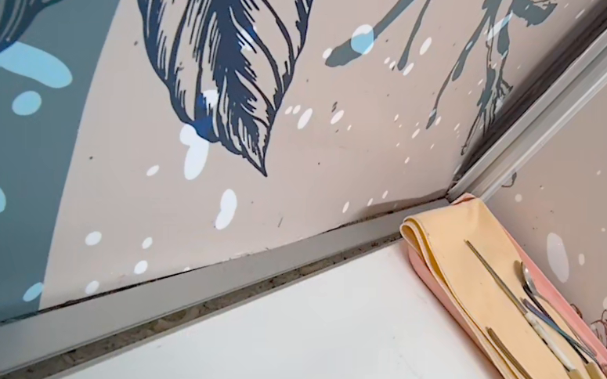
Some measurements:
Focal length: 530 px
Could you check if point 449,225 is closer to the camera than 0.9 m?
(A) No
(B) Yes

B

Camera-to-point 532,78 range?
(A) 0.686 m
(B) 0.327 m

A

How far does point 554,203 lie from the point of view of this shot?
(A) 0.683 m
(B) 0.464 m

A

Which has the larger distance to the camera, point 58,69 or point 184,85?
(A) point 58,69
(B) point 184,85

B

is point 204,88 behind point 117,43 depth-wise
(A) Yes
(B) No

A

Work out how far point 204,88 is from point 117,43.
(A) 0.039 m
(B) 0.058 m

B

